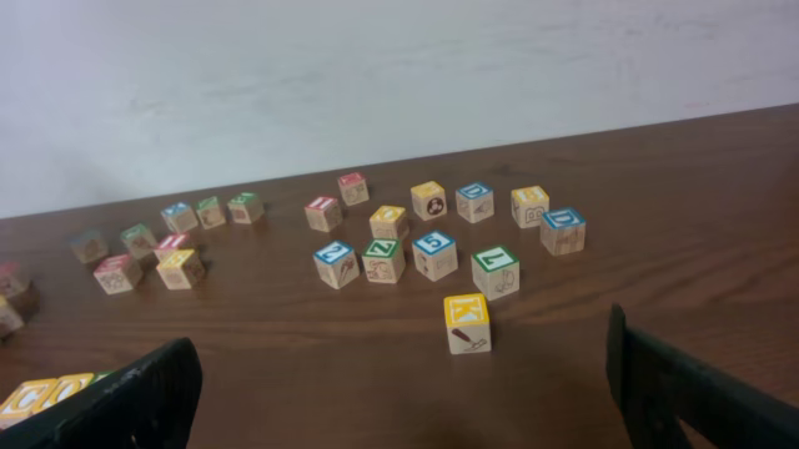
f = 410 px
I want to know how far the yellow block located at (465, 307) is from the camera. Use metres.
0.298 metres
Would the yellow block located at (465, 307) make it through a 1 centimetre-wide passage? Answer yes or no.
No
